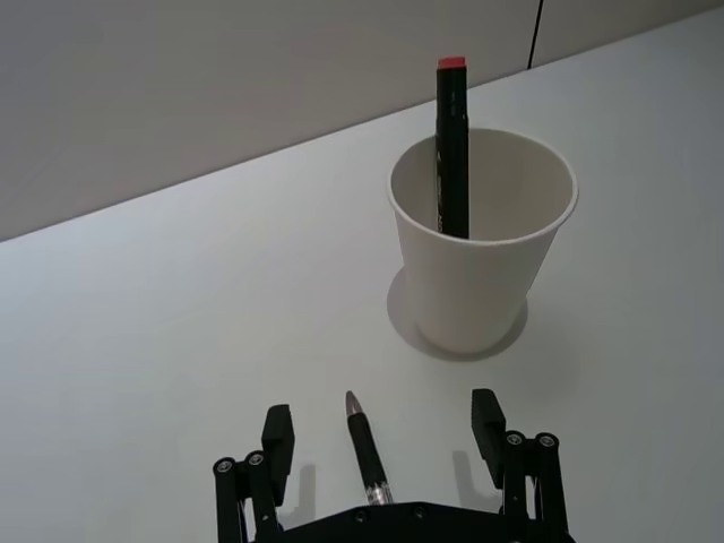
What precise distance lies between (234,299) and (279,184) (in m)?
0.128

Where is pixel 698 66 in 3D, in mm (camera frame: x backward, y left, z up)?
(-495, -375, 223)

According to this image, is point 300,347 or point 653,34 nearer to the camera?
point 300,347

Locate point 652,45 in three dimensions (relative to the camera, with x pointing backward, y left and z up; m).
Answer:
(-0.528, -0.345, 0.262)

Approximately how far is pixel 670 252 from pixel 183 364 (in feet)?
1.148

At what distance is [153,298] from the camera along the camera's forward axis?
1.045ft

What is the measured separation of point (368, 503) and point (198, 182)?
0.308 m

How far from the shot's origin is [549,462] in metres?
0.148

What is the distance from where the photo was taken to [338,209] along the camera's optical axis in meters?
0.368

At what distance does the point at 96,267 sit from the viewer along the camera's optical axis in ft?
1.122

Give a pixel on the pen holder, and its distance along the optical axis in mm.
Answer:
[481,266], 199 mm

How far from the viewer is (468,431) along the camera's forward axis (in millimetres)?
242

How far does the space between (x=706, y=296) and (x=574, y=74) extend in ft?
0.999

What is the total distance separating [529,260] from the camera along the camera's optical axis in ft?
0.660

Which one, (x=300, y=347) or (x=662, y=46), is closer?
(x=300, y=347)

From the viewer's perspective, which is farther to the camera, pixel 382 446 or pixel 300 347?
pixel 300 347

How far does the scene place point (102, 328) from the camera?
0.303 meters

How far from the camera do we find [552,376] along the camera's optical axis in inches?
10.24
